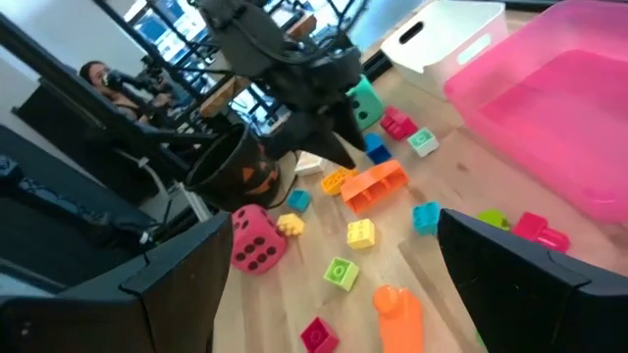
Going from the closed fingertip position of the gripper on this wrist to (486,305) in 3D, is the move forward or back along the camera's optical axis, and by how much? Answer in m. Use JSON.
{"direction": "back", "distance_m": 0.026}

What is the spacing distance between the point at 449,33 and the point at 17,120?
13.682ft

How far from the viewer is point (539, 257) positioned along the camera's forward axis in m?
0.07

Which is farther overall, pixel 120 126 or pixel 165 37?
pixel 165 37

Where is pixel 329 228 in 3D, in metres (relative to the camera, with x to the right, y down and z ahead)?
(0.025, 0.084, 0.496)

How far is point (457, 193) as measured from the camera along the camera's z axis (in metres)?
0.40

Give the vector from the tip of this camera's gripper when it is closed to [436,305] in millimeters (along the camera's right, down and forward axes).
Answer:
(116, 116, 216)

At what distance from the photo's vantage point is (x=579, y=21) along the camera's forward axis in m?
0.40

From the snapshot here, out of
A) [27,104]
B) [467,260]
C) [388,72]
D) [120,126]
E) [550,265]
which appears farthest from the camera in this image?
[27,104]

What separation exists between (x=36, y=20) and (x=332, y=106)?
431.1 cm

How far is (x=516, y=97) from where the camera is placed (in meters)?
0.44

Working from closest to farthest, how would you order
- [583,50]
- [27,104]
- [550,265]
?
1. [550,265]
2. [583,50]
3. [27,104]

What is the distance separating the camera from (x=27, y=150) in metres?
2.91

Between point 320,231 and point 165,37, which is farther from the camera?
point 165,37

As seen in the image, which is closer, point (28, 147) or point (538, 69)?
point (538, 69)

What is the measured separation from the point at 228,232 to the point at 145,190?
13.037 feet

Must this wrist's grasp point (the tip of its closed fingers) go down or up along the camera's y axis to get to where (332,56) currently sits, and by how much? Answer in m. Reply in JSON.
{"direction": "up", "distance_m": 0.151}

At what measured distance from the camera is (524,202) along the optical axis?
33.7 cm

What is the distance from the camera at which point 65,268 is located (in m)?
2.56

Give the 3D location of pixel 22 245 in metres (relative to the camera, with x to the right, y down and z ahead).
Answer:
(-2.205, 0.541, 2.399)

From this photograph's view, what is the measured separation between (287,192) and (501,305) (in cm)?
55.8

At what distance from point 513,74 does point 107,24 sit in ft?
13.50

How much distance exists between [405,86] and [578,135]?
328mm

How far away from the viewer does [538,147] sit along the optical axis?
368mm

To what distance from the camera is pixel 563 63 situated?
1.384 feet

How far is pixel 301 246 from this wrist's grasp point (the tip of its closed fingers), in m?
0.41

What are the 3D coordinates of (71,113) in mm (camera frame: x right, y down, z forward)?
(-2499, -632, 3271)
